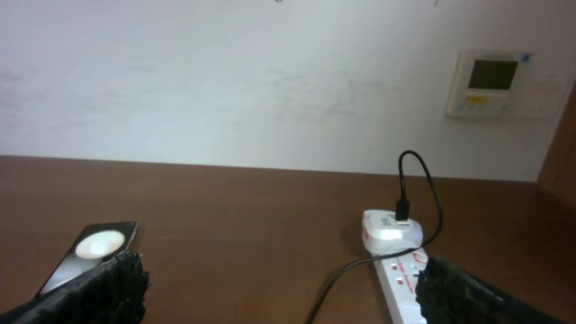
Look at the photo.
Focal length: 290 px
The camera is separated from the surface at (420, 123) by 595 mm.
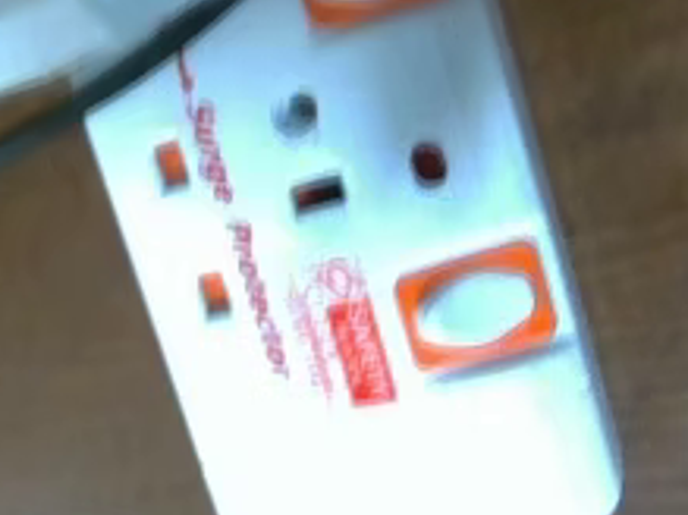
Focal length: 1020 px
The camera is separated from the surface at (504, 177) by 157 mm.
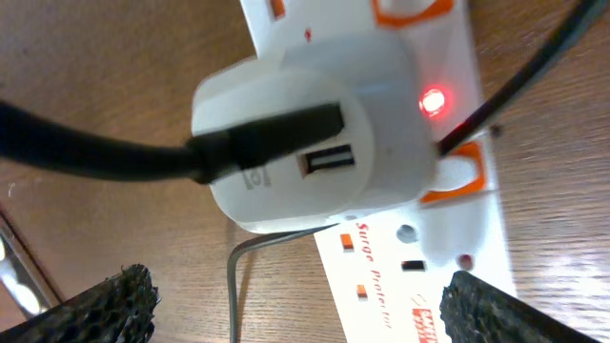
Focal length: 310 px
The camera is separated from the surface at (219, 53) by 145 mm.
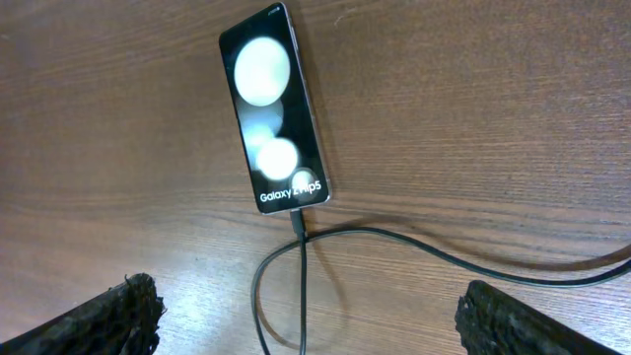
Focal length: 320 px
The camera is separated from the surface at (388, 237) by 243 mm.
